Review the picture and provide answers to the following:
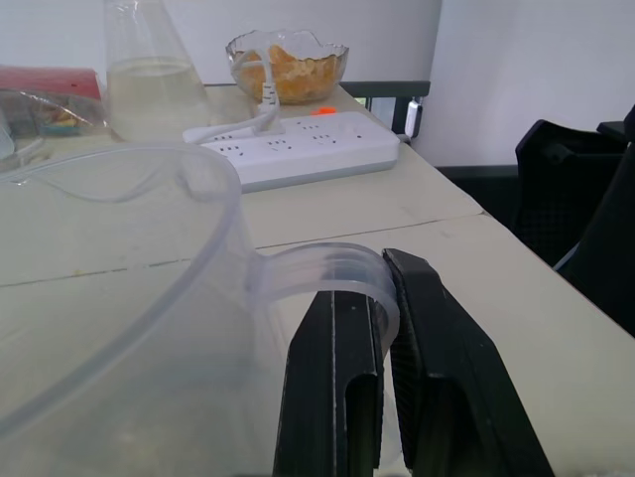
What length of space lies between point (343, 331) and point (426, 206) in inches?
10.82

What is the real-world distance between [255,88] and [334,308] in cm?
46.6

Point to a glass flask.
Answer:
(147, 75)

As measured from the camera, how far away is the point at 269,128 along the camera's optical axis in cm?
38.5

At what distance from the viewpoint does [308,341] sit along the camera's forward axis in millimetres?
66

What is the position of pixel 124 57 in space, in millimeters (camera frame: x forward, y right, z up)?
(369, -180, 173)

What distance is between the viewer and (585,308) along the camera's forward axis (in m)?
0.23

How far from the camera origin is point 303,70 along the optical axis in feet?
1.65

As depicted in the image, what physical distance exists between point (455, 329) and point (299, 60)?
501 mm

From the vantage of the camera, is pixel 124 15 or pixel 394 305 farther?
pixel 124 15

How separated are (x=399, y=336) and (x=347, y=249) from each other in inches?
0.83

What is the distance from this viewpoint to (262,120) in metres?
0.39

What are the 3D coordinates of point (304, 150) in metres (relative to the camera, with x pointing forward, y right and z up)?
(0.351, -0.008, 0.079)

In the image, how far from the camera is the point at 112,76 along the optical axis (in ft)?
1.22

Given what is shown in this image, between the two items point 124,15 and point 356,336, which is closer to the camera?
point 356,336

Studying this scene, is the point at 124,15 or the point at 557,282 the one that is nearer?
the point at 557,282

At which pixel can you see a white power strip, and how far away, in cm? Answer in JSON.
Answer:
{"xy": [299, 146], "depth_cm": 35.6}

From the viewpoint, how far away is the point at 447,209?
322 millimetres

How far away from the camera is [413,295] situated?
0.238ft

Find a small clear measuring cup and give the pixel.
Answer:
(120, 288)
